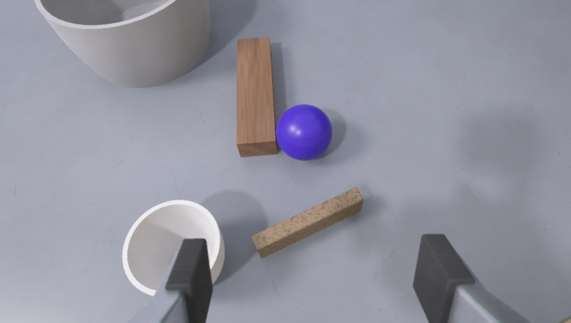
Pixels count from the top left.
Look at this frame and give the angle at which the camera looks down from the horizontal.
60 deg
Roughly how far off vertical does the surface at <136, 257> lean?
4 deg
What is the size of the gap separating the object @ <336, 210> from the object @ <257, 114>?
6.2 cm
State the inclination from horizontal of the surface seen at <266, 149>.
90 deg
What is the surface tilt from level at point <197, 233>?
69 deg
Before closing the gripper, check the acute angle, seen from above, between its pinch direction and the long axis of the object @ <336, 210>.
24 deg
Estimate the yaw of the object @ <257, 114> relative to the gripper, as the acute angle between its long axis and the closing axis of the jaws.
87 deg
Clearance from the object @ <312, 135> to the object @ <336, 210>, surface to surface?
3.6 cm
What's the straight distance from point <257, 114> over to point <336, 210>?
10.2 cm
